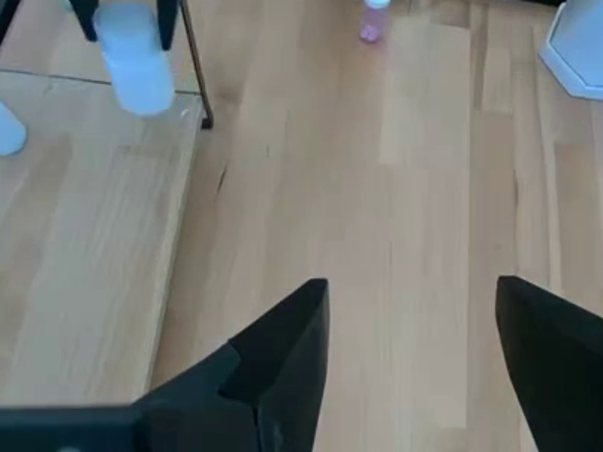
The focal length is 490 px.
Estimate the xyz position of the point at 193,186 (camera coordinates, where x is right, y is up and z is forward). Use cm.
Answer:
(-9.7, 3.7, 46.6)

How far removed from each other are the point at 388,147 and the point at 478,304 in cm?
17.7

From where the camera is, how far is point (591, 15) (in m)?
0.43

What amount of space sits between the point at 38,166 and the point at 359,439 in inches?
13.40

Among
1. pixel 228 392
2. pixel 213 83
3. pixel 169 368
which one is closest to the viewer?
pixel 228 392

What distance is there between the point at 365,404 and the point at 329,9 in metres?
0.41

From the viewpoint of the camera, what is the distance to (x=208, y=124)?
1.586 ft

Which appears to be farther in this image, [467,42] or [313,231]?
[467,42]

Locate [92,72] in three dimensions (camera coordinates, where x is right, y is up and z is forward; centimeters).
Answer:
(-20.1, 15.0, 50.2)

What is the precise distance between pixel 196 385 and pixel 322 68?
48.6cm

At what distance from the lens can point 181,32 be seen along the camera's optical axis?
0.52 metres

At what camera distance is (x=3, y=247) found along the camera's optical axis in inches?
15.62

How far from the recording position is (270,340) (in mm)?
77

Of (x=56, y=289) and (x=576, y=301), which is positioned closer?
(x=56, y=289)

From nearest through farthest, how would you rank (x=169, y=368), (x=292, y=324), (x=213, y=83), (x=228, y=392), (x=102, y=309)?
(x=228, y=392) → (x=292, y=324) → (x=102, y=309) → (x=169, y=368) → (x=213, y=83)

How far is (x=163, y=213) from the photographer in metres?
0.41

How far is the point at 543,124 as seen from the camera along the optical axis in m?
0.50

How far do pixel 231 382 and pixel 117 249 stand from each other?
14.13 inches

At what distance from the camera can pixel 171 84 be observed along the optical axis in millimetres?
296

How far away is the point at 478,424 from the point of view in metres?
0.40

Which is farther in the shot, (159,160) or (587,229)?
(587,229)

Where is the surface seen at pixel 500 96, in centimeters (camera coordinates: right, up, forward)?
(21.8, 14.2, 50.6)

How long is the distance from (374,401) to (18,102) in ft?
1.28
